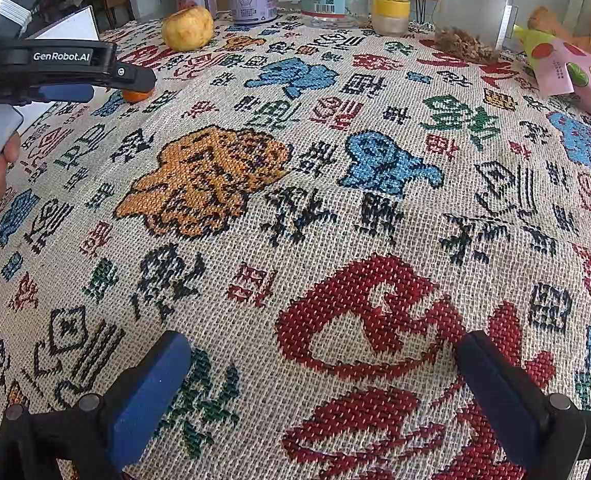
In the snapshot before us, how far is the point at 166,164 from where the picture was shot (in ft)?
0.57

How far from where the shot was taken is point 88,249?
0.469 ft

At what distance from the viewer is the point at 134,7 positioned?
9.476ft

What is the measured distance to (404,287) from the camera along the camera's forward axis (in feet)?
0.39

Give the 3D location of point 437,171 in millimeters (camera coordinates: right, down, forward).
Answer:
(77, -38, 157)

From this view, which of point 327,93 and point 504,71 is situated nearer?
point 327,93

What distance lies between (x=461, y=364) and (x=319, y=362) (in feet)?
0.17

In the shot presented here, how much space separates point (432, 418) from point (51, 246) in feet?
0.68

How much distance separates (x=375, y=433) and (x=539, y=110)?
286 millimetres

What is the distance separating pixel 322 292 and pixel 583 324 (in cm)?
12.3

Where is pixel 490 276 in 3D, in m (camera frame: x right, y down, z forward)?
(0.081, 0.016, 0.114)

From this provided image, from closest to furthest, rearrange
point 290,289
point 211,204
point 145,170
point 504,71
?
1. point 290,289
2. point 211,204
3. point 145,170
4. point 504,71

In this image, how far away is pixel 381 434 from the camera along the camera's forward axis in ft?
0.28

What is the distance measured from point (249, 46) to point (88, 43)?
0.672 ft

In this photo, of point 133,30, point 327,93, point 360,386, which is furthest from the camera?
point 133,30

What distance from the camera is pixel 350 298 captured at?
118 millimetres

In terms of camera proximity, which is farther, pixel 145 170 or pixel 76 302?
pixel 145 170

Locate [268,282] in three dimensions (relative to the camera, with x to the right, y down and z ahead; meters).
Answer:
(-0.011, 0.017, 0.126)

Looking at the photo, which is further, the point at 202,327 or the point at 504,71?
the point at 504,71

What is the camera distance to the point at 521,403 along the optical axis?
0.06 meters

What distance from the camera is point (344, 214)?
13.6 cm

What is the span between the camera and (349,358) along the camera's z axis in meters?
0.10

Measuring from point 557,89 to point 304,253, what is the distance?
0.30 meters
